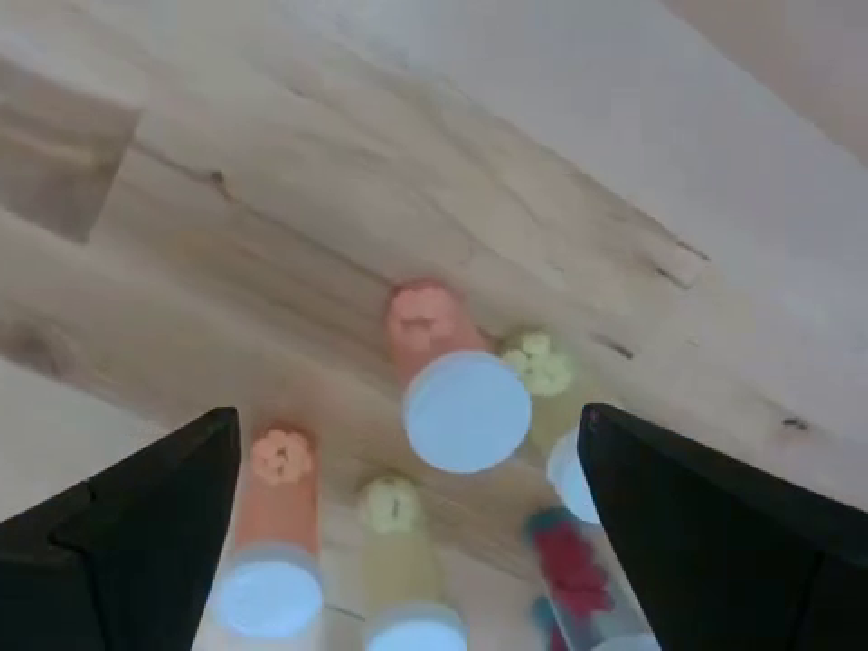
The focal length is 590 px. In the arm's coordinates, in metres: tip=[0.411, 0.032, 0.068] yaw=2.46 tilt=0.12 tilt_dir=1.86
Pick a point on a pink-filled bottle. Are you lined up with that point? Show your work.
Pink-filled bottle: pixel (469, 411)
Spot straight below the gripper: (397, 394)
Error right in the image ≈ 0.015 m
Error up in the image ≈ -0.004 m
Image right, in the arm's axes = (cos(yaw), sin(yaw)) = (cos(2.46), sin(2.46)) = (-0.777, 0.630)
Image up, in the arm's axes = (-sin(yaw), cos(yaw)) = (-0.630, -0.777)
Move = error right * image right + error up * image up = 0.015 * (-0.777, 0.630) + (-0.004) * (-0.630, -0.777) = (-0.009, 0.013) m
Goal = tip + move = (0.411, 0.032) + (-0.009, 0.013) = (0.402, 0.045) m
Distance to move = sqrt((-0.009)^2 + 0.013^2) = 0.016 m
Lined up (within 0.02 m)? 0.016 < 0.02, so yes
